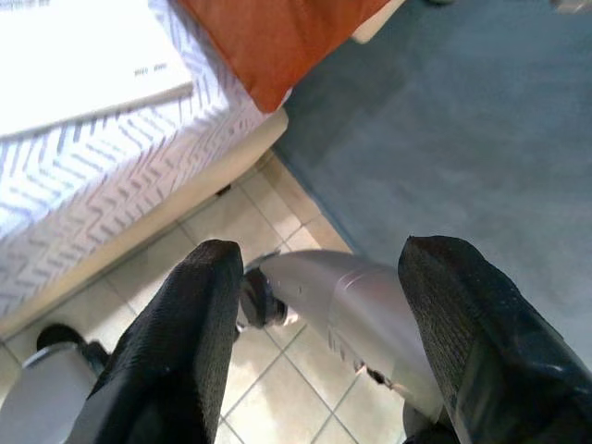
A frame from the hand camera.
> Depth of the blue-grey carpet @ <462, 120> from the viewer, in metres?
0.599 meters
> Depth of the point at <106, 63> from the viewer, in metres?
0.355 meters
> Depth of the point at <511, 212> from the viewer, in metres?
0.624 meters
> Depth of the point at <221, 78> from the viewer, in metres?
0.432 meters
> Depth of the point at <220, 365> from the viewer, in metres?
0.076 meters
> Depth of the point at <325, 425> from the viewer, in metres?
0.861 meters
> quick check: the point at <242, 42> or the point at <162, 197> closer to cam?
the point at <242, 42>
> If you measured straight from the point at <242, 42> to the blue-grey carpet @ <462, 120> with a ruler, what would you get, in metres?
0.384 meters
